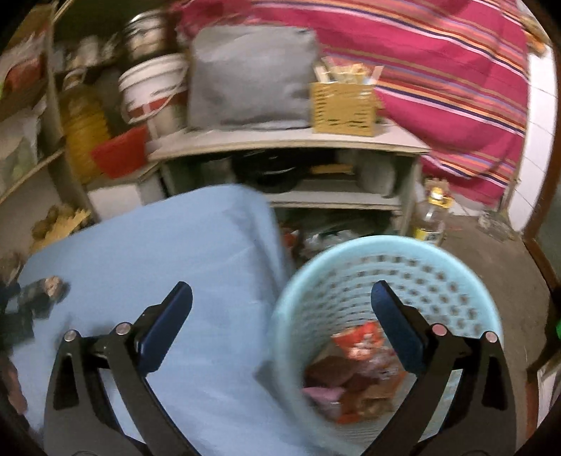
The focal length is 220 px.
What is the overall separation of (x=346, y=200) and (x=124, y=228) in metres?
0.577

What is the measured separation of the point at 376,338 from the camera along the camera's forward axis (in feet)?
1.008

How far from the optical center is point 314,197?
0.647 metres

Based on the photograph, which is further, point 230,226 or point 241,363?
point 230,226

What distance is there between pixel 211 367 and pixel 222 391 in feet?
0.086

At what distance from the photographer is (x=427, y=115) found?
689mm

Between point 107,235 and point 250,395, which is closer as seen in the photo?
point 250,395

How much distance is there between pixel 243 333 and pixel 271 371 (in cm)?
4.8

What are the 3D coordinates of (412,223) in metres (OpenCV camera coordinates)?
(0.557, -0.018, 0.807)

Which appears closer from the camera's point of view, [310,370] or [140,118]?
[310,370]

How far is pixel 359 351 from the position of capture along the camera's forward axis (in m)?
0.298

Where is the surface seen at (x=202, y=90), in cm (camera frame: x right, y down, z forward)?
(-27.3, -47.8, 61.8)

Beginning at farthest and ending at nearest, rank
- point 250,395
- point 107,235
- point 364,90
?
1. point 364,90
2. point 107,235
3. point 250,395

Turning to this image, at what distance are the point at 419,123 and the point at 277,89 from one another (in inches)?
25.59

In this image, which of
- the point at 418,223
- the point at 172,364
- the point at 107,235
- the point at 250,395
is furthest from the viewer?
the point at 418,223

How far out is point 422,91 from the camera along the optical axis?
632 mm

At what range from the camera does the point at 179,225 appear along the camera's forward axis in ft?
1.145

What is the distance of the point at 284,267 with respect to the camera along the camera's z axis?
32.4cm

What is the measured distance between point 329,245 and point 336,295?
1.613 feet

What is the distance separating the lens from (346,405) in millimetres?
227

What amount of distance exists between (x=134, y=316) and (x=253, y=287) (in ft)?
0.516

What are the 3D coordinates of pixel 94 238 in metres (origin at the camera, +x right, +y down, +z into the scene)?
(-0.399, 0.027, 0.342)

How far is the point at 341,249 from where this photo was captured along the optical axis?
9.73 inches
